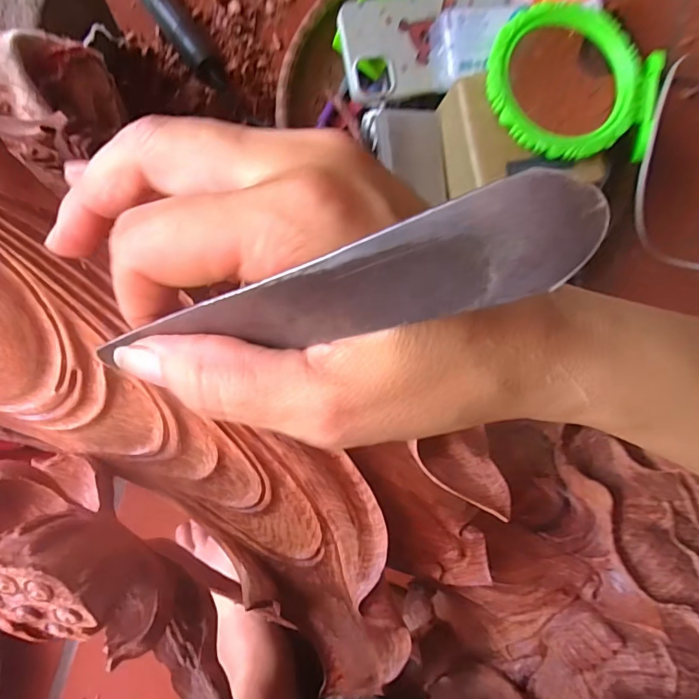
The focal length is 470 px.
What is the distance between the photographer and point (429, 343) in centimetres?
10.7

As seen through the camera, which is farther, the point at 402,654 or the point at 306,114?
the point at 306,114

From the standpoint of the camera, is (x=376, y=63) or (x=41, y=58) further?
(x=376, y=63)

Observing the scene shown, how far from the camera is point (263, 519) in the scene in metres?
0.20

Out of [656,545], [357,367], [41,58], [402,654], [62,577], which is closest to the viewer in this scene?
[357,367]

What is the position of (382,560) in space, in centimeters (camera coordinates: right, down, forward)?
(1.3, 9.0, 20.1)

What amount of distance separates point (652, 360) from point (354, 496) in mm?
123

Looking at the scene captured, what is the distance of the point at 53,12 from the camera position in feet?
1.03

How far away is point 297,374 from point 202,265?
3.3cm

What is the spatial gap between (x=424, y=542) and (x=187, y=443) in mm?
122

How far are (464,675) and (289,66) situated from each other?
47.3 centimetres

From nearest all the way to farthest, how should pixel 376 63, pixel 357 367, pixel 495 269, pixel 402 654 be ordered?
pixel 495 269 < pixel 357 367 < pixel 402 654 < pixel 376 63

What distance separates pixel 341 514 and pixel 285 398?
0.11m

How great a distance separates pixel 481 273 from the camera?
0.289ft

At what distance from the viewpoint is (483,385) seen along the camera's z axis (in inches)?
4.55

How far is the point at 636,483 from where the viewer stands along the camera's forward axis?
9.96 inches

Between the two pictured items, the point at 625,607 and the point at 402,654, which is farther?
the point at 625,607

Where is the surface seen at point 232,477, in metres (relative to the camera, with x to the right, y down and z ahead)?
(-0.049, 0.054, 0.193)

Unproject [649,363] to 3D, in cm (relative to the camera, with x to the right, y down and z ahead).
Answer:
(7.9, 0.4, 13.1)

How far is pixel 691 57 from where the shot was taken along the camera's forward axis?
495mm

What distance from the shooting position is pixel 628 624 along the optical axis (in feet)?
0.78

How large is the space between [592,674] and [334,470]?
0.554ft

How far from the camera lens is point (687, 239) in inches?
19.46
